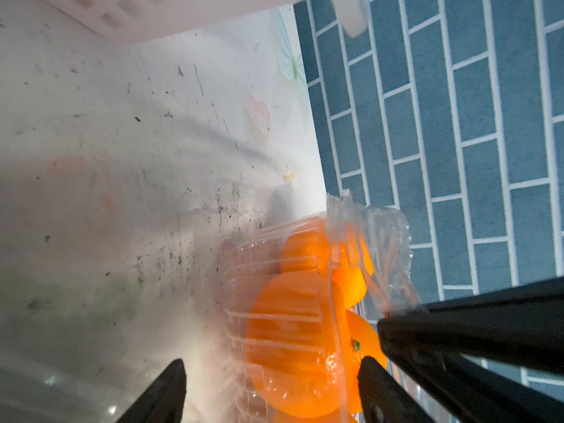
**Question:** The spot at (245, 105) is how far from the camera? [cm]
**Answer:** It's 20.1 centimeters away.

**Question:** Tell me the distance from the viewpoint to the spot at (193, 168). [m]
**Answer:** Looks like 0.142 meters.

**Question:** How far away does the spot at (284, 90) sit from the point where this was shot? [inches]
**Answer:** I'd estimate 10.8 inches.

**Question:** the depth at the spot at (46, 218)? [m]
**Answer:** 0.081 meters.

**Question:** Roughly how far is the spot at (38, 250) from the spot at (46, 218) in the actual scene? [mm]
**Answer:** I'd say 11 millimeters.

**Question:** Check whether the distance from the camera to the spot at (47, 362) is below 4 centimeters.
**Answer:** No

